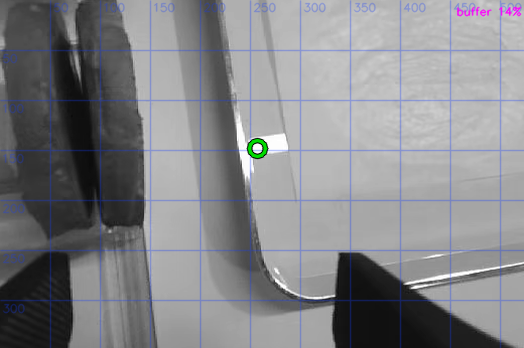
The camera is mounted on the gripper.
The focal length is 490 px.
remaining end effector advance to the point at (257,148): 15.9 centimeters.
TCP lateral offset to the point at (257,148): 3.1 centimeters right.
